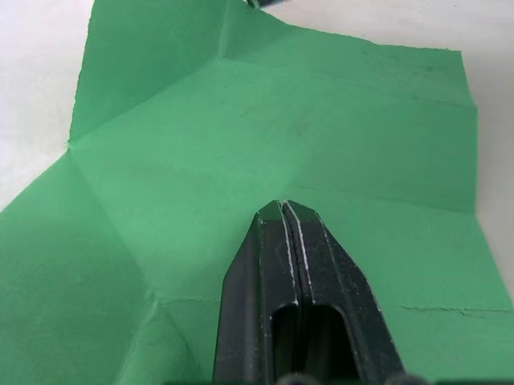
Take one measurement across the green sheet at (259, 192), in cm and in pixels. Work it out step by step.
Physical span ≈ 15.6 cm
Edge pixels: (22, 192), (474, 192)
Apparent span = 474 − 22 = 452 px
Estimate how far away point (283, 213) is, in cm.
8.0
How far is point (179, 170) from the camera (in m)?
0.110
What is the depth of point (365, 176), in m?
0.115
